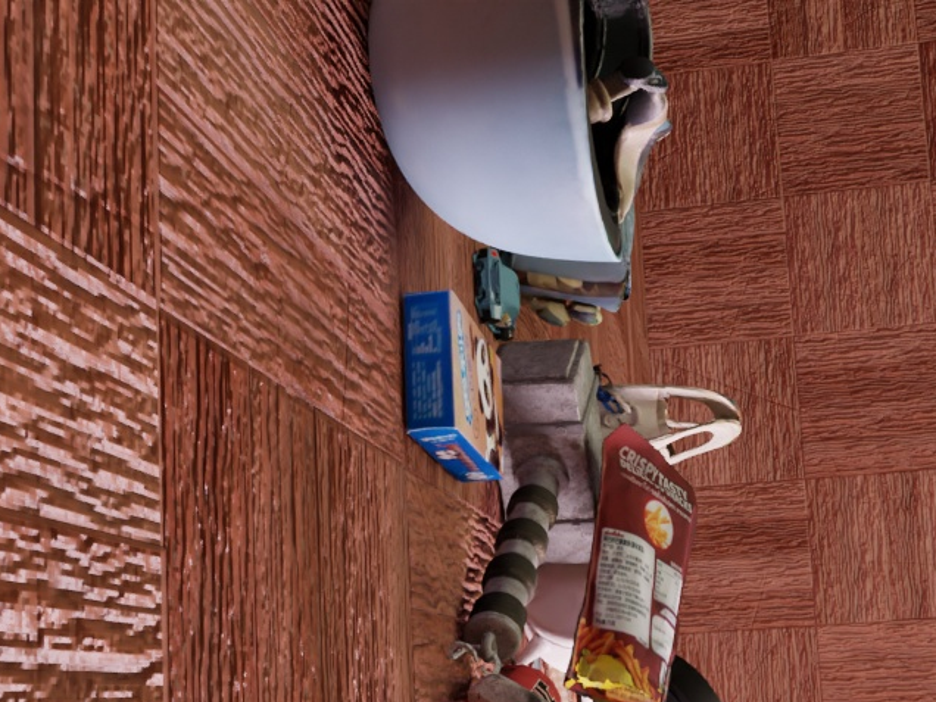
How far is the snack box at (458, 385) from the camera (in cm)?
87.1
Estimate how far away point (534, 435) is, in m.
0.958
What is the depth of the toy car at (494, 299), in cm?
109.5
